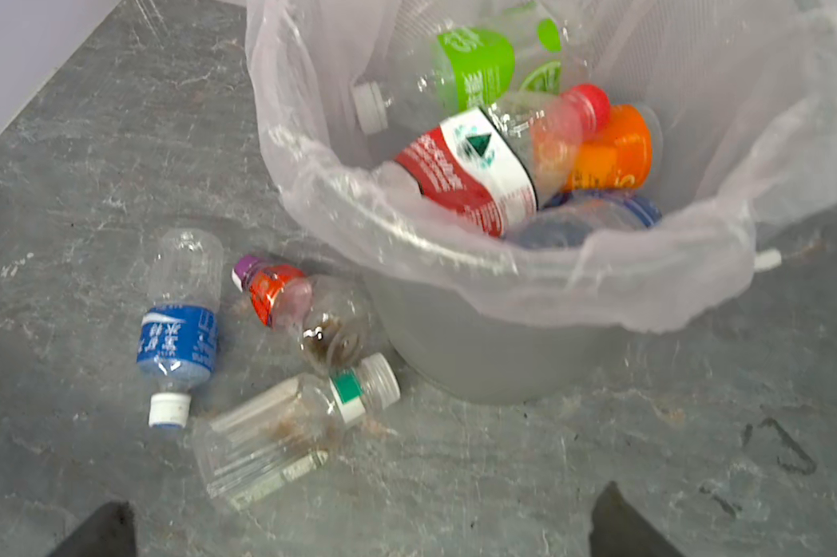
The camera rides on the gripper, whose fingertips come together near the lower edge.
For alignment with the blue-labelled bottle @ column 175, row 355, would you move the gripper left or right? left
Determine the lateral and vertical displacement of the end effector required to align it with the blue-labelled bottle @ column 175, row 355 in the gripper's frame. Left 0.151 m, down 0.202 m
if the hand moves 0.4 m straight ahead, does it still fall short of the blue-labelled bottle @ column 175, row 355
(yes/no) No
